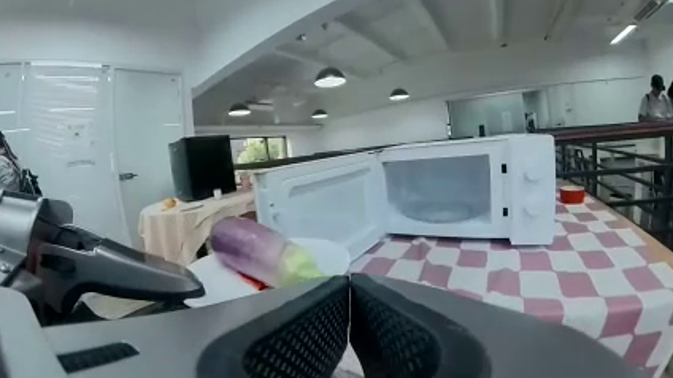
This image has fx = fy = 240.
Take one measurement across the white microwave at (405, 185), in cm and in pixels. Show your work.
Actual size ~ 24.1 cm
Edge pixels: (402, 146), (409, 233)
Size in the image = sqrt((409 - 402)**2 + (233 - 146)**2) = 87 px
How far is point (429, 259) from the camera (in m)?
0.504
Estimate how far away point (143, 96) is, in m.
2.437
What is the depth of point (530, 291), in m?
0.317
